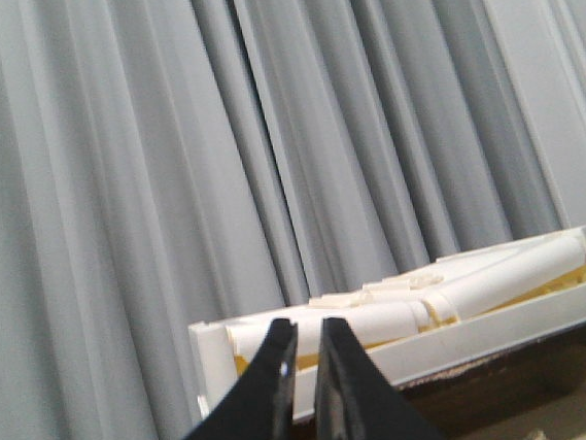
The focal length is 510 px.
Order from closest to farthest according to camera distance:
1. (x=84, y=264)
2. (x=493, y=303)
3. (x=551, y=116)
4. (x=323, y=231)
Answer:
1. (x=493, y=303)
2. (x=84, y=264)
3. (x=323, y=231)
4. (x=551, y=116)

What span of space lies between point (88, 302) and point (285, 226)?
340mm

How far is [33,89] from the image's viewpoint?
86.2 cm

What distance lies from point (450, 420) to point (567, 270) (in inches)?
6.06

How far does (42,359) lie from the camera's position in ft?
2.693

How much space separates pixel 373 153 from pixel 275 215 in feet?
0.759

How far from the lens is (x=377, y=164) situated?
953mm

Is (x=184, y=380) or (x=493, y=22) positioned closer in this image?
(x=184, y=380)

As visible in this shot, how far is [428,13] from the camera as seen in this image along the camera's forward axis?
1033 millimetres

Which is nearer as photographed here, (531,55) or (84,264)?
(84,264)

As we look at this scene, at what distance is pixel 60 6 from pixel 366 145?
59.5cm

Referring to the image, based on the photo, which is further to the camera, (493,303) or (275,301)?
(275,301)

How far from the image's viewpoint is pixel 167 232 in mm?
854

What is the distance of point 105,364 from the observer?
0.820 metres

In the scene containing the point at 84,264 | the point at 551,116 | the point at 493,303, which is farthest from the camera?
the point at 551,116

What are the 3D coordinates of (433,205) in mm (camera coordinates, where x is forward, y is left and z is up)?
(975, -271, 28)

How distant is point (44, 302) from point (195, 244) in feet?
0.839

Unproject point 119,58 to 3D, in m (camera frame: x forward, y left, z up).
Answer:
(0.863, 0.291, 0.272)

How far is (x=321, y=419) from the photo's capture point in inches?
3.96

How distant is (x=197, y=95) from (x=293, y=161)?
0.659ft

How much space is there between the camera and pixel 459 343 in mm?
368

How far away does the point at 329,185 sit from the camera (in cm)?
92.8

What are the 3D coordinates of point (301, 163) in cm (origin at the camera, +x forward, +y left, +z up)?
(93.8, -1.5, 10.5)
